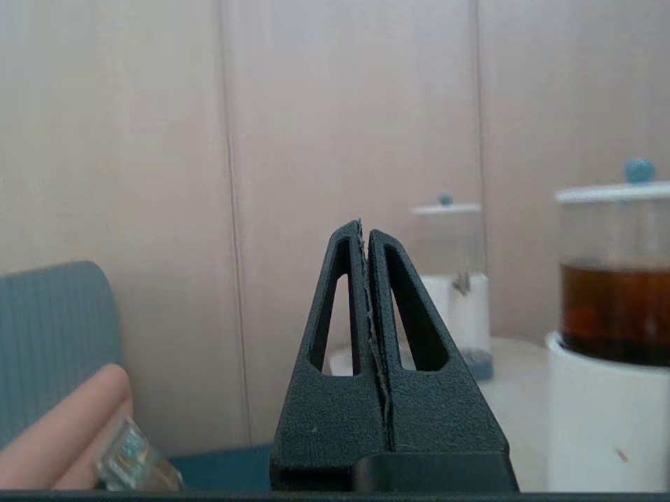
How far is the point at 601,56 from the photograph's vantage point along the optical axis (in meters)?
1.551

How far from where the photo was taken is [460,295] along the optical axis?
1.233m

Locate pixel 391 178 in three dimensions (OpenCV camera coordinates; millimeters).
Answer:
(182, -240, 1494)

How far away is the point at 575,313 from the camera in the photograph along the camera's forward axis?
1.939ft

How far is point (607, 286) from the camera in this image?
21.87 inches

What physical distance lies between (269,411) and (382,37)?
127.5 centimetres

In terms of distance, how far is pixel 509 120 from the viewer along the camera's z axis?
60.08 inches

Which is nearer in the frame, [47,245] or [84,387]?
[84,387]

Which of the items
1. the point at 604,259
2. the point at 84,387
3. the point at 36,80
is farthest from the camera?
the point at 36,80

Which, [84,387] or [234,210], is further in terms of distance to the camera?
[234,210]

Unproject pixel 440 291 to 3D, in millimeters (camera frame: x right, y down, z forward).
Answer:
(284, 108, 1253)

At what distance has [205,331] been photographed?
4.801 feet

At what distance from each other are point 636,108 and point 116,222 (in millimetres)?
1772

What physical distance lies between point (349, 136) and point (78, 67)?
825 millimetres

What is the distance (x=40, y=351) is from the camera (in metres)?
0.939

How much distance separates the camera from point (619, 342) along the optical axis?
54.7 centimetres

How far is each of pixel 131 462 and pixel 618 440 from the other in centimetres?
105.0

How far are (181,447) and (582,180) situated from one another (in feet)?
5.355

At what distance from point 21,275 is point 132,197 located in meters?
0.497

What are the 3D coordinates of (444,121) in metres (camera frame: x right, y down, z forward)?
(0.354, -0.423, 1.494)

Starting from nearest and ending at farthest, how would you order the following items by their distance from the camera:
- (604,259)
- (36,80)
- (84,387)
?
(604,259) < (84,387) < (36,80)

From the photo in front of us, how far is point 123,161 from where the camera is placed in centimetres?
134.7

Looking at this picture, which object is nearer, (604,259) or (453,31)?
(604,259)
